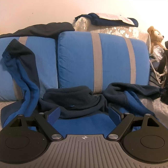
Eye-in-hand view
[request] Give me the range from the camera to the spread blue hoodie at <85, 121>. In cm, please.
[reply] 28.0 cm
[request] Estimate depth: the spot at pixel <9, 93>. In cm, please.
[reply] 33.4 cm
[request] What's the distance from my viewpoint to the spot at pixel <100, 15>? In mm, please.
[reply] 499 mm
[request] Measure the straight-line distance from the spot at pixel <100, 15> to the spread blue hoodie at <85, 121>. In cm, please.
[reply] 61.6 cm
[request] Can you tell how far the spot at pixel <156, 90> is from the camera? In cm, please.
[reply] 38.5 cm
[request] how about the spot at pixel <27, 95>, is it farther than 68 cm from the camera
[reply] nope
